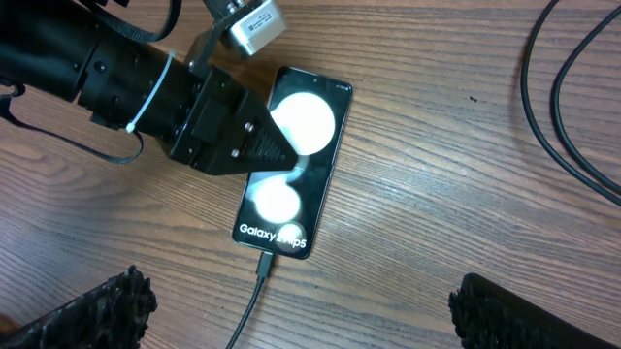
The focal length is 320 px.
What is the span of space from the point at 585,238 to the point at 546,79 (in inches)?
5.01

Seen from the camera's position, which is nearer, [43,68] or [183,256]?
[43,68]

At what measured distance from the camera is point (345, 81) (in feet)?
0.94

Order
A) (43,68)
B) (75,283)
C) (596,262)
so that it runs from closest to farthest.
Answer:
(43,68), (596,262), (75,283)

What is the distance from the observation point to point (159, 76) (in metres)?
0.19

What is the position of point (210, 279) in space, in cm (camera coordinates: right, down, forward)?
(-9.4, 10.3, 30.2)

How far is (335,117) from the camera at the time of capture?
285mm

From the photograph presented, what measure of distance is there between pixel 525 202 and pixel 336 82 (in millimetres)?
184

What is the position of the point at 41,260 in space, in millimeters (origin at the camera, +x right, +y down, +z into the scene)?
(-305, 100, 357)

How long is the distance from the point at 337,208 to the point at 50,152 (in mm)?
353

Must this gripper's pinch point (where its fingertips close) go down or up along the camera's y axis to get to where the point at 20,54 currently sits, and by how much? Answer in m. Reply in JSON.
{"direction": "up", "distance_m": 0.095}

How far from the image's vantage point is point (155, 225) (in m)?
0.33

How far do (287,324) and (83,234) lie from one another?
250mm

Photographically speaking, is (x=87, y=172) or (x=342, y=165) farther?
(x=87, y=172)

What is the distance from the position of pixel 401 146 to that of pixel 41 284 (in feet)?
1.37

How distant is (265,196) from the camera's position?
287 millimetres

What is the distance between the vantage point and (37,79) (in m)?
0.17

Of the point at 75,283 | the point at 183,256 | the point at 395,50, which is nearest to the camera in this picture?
the point at 395,50

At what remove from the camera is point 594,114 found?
0.24m

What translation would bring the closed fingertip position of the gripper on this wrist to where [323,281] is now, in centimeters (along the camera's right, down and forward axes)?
(1.4, 6.0, 18.1)

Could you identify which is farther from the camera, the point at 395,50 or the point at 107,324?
the point at 395,50

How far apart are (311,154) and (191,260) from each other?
159mm

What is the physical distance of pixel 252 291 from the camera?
290 mm

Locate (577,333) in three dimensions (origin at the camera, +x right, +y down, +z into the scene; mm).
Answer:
(52, 31, 60)

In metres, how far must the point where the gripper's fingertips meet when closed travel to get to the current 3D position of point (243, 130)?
0.15

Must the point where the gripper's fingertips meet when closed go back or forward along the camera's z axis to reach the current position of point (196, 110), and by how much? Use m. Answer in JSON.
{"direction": "forward", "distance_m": 0.097}

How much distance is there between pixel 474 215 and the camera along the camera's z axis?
253mm
